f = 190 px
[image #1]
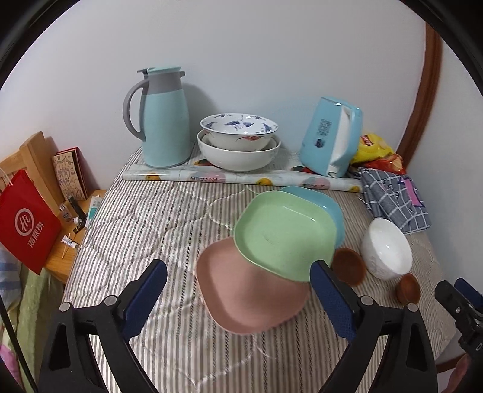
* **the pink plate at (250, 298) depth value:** 23.8 cm
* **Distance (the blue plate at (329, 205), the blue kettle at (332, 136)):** 17.1 cm
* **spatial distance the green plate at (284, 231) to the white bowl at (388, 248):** 23.4 cm
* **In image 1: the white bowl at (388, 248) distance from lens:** 27.9 cm
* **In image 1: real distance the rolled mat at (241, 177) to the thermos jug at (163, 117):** 21.7 cm
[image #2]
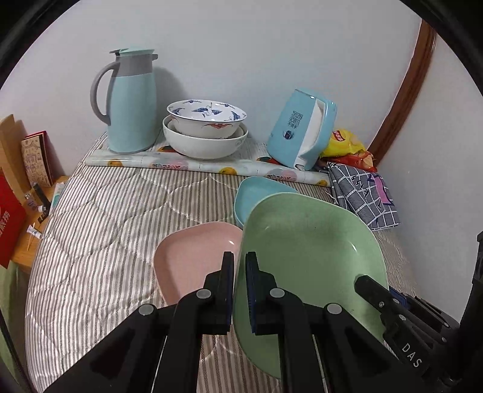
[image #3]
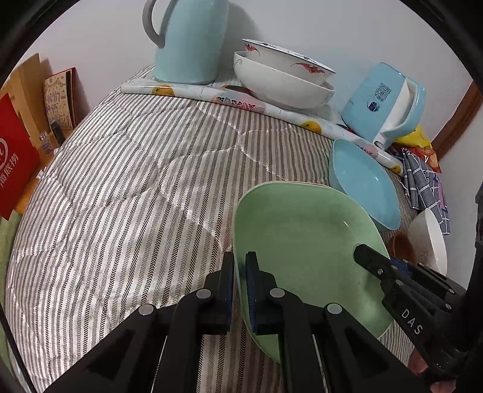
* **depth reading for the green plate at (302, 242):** 15.8 cm
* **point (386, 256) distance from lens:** 12.6 cm
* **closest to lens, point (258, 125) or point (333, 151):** Point (333, 151)
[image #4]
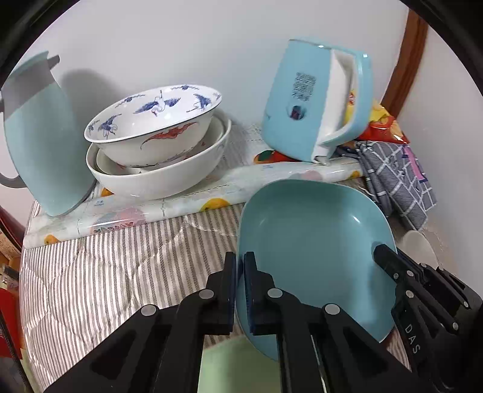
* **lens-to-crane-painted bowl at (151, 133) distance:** 13.9 cm
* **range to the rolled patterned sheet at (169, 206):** 20.6 cm
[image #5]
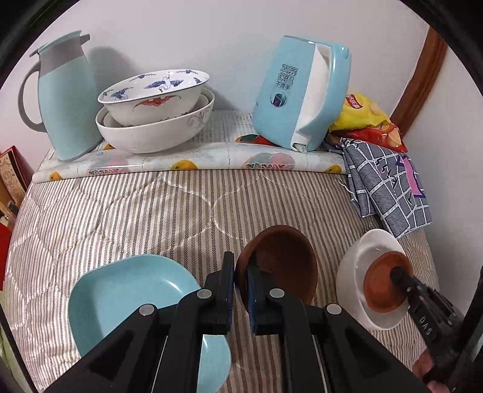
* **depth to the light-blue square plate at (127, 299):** 14.3 cm
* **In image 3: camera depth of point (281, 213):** 16.1 cm
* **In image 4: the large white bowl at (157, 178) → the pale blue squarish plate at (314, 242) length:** 15.2 cm
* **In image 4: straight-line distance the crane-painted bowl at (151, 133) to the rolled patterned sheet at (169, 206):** 9.1 cm
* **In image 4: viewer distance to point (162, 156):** 16.8 cm
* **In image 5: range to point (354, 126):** 31.4 cm
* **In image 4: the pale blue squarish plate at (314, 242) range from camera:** 14.8 cm
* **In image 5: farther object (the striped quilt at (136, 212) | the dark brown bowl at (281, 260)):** The striped quilt
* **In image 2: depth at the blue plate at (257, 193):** 36.7 cm
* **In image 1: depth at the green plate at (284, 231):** 28.1 cm
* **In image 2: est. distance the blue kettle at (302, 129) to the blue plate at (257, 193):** 19.3 cm
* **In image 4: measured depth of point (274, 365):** 12.4 cm
